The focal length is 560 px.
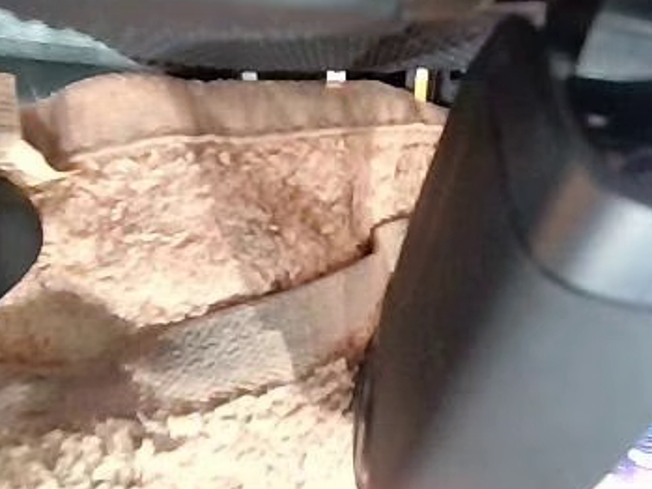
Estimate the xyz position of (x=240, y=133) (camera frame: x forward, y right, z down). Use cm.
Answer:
(11.9, -1.8, -2.3)

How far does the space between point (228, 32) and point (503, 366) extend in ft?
0.16

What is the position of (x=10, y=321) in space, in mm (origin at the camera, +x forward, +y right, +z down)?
(114, -63, 15)

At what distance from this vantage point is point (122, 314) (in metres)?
0.12

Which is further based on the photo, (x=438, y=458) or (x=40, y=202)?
(x=40, y=202)

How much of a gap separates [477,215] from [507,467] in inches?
1.52

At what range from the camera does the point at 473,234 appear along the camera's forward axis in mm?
63

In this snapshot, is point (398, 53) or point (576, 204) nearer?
point (576, 204)

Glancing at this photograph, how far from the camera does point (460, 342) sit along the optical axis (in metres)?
0.07

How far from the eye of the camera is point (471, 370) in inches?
2.72

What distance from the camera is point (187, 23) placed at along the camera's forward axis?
0.06 m

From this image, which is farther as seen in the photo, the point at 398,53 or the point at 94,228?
the point at 94,228

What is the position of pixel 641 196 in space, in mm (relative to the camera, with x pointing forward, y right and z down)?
(50, 27, -4)

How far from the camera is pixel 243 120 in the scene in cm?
11.9

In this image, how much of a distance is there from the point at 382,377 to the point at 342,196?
4.9 centimetres

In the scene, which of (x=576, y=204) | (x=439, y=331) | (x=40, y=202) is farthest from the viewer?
(x=40, y=202)

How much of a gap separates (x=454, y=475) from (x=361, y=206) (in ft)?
0.21

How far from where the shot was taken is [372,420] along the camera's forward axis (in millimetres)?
97

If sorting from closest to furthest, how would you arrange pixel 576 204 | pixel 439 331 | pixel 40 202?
pixel 576 204, pixel 439 331, pixel 40 202

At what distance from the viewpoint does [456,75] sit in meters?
0.12

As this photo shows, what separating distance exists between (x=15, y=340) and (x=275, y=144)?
0.07 metres

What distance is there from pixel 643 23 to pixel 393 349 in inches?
2.06

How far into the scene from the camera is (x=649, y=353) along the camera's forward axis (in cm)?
6.0
